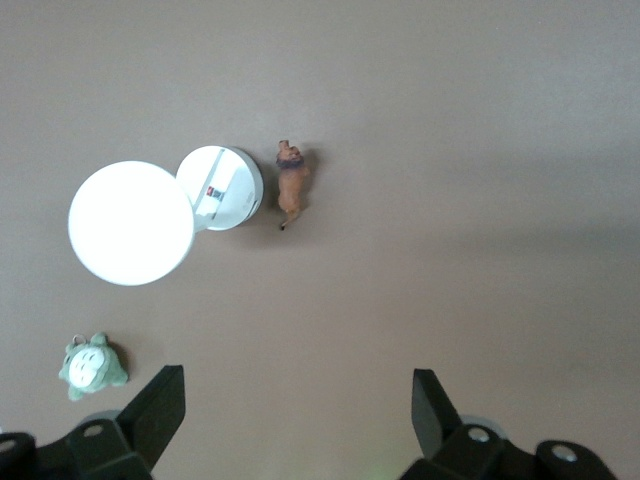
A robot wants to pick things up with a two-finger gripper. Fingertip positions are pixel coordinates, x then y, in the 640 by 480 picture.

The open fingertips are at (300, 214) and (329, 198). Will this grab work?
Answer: No

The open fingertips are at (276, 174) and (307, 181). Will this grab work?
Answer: Yes

